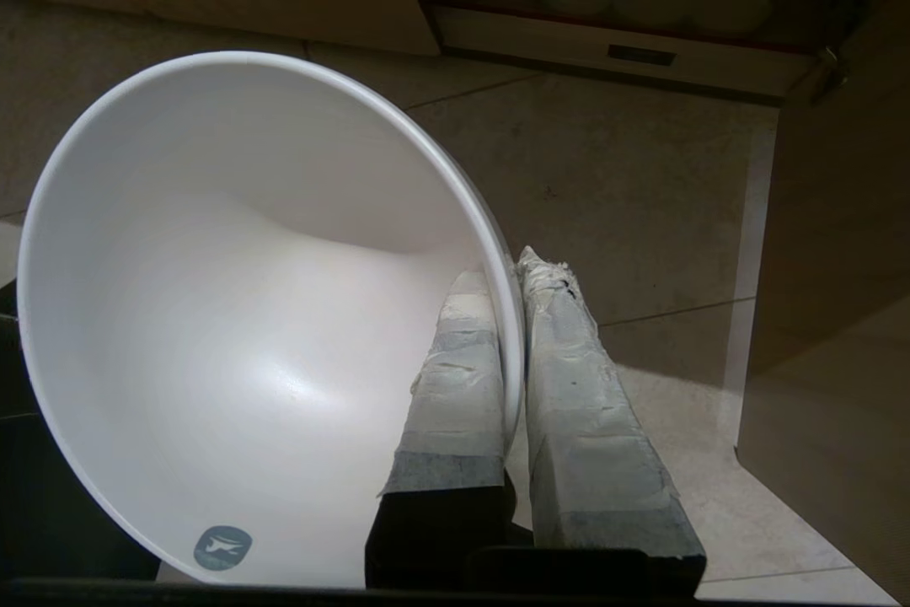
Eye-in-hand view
- Which way does the white bowl at (258, 226) need to move, left or right, to be horizontally centred in the photo? Format: JSON
- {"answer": "right"}
- Camera directions only: what left/right, up/down and forward/back move takes the small grey round sticker at (224, 542) to the white bowl at (258, 226)? [centimeters] Use signs: + is left and up and forward. Format: JSON
- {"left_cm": -0.1, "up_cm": 8.1, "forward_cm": 2.0}
